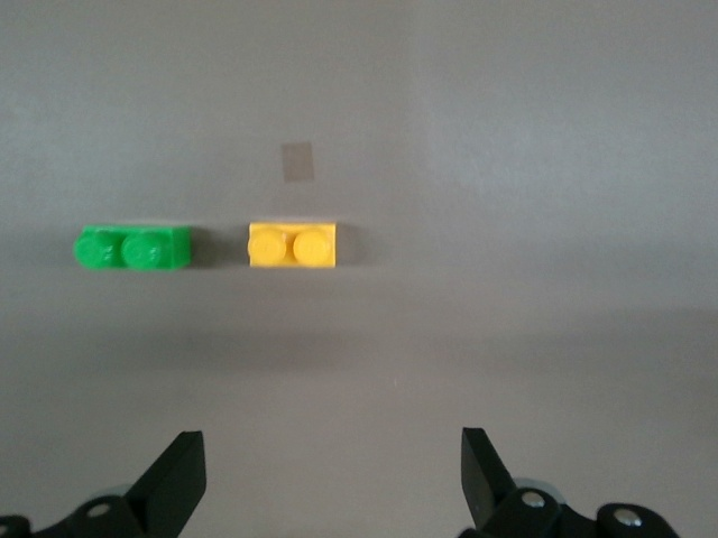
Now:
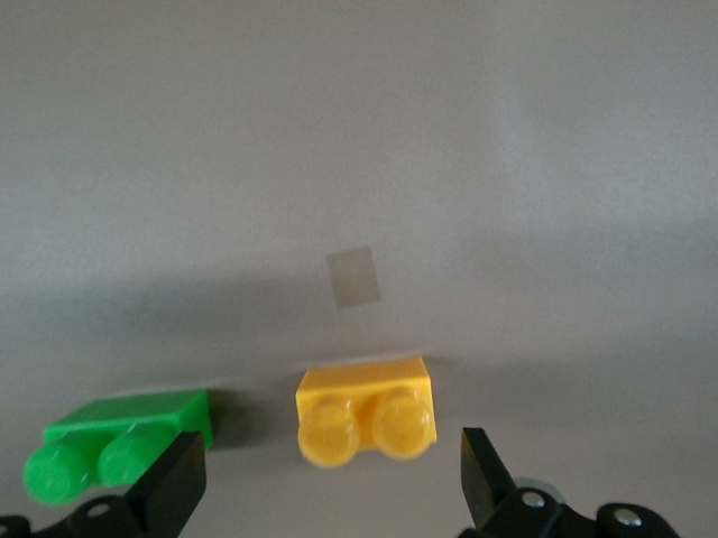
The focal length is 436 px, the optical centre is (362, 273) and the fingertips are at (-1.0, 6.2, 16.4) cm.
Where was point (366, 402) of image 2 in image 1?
[293, 234]
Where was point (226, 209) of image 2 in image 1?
[214, 102]
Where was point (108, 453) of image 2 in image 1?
[128, 240]
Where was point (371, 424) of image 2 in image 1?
[294, 245]
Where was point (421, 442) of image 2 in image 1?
[323, 258]
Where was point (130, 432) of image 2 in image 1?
[141, 233]
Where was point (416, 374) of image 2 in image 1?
[328, 224]
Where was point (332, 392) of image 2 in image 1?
[273, 226]
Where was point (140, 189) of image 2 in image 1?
[155, 80]
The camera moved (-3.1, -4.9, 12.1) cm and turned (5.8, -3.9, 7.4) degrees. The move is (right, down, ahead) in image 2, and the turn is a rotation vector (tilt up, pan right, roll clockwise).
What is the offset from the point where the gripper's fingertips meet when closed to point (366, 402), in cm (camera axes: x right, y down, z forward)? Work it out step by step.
Same point in image 1: (293, 234)
Lens distortion: small
Corrected for the turn = (293, 234) rotated by (-5.8, 3.9, -7.4) degrees = (322, 285)
Disparity in y = 285 - 402 = -117 px
Pixels from centre = 285 - 273 = 12 px
Depth = (focal length * move down - pixels from centre * move ahead) / disparity = (436 * (-4.9) - 12 * 12.1) / (-117) = (-2136.4 - 145.2) / (-117) = -2281.6 / (-117) = 19.5 cm
Right of the camera = (x - centre x) * depth / focal length = (366 - 362) * 19.5 / 436 = 0.2 cm
Down from the camera = (y - centre y) * depth / focal length = (402 - 273) * 19.5 / 436 = 5.8 cm
From the fingertips = (right, down, depth) - fingertips = (0.2, 5.8, 19.5) - (-1.0, 6.2, 16.4) = (1.2, -0.4, 3.1) cm
If I closed now, would that point be between the fingertips? no
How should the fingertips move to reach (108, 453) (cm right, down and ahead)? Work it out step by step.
Same point in image 1: (128, 240)
Lens distortion: small
Corrected for the turn = (128, 240) rotated by (-5.8, 3.9, -7.4) degrees = (165, 312)
Disparity in y = 312 - 453 = -141 px
Pixels from centre = 312 - 273 = 39 px
Depth = (focal length * move down - pixels from centre * move ahead) / disparity = (436 * (-4.9) - 39 * 12.1) / (-141) = (-2136.4 - 471.9) / (-141) = -2608.3 / (-141) = 18.5 cm
Right of the camera = (x - centre x) * depth / focal length = (108 - 362) * 18.5 / 436 = -10.8 cm
Down from the camera = (y - centre y) * depth / focal length = (453 - 273) * 18.5 / 436 = 7.6 cm
From the fingertips = (right, down, depth) - fingertips = (-10.8, 7.6, 18.5) - (-1.0, 6.2, 16.4) = (-9.8, 1.4, 2.1) cm
If I closed now, would that point be between the fingertips? no
